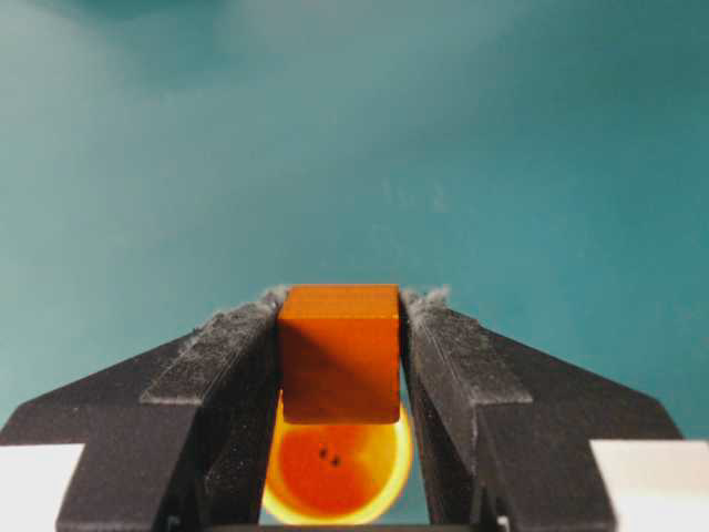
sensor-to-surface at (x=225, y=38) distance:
37 centimetres.
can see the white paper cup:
No.
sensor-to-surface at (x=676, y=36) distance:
37 centimetres.
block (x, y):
(x=338, y=353)
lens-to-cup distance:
29 centimetres.
